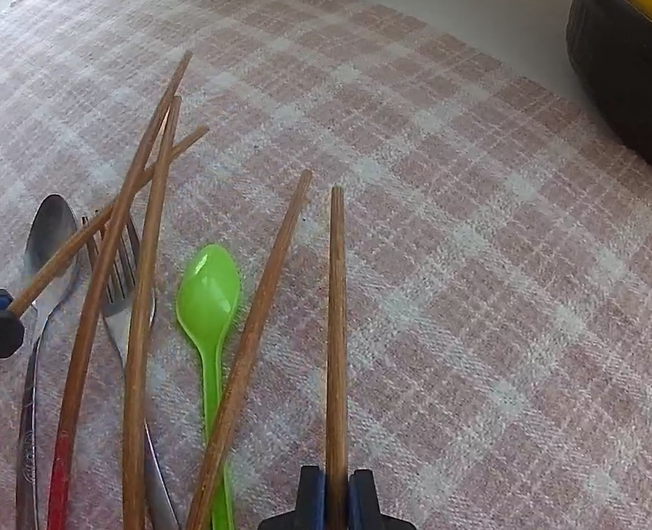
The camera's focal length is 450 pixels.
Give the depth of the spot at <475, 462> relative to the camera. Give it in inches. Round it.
About 5 inches.
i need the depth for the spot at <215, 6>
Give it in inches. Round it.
About 10 inches.
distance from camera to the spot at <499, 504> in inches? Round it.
About 5 inches.
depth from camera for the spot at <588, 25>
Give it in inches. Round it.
About 7 inches.
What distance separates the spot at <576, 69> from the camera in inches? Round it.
About 8 inches.
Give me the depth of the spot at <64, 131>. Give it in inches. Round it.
About 9 inches.
